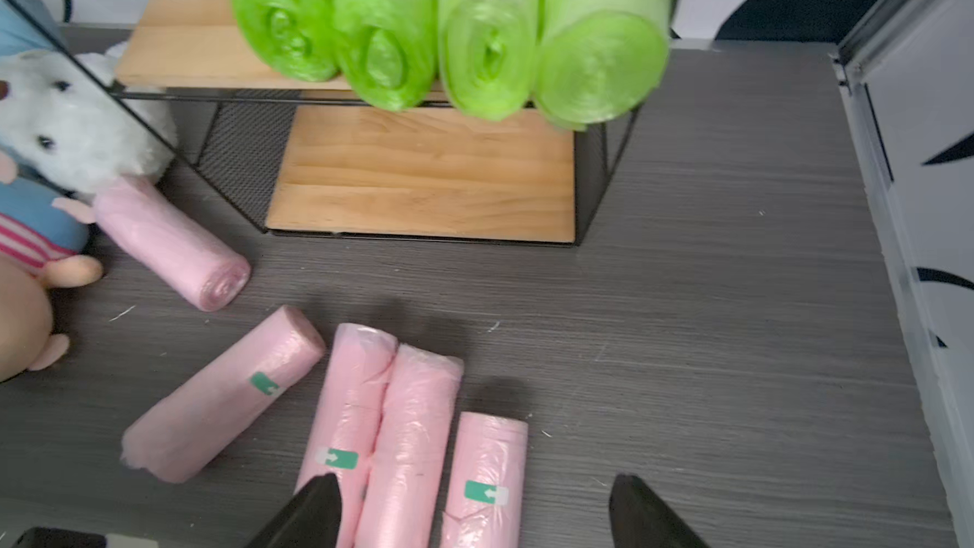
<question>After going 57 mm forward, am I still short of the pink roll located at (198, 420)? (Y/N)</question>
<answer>Y</answer>
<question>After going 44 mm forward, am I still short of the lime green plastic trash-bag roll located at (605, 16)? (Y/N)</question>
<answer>Y</answer>
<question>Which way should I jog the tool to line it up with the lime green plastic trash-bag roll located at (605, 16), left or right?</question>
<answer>right</answer>
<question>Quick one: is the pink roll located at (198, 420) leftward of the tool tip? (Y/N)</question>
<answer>Y</answer>
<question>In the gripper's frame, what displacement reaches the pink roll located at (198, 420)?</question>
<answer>left by 198 mm, down by 107 mm, forward by 126 mm</answer>
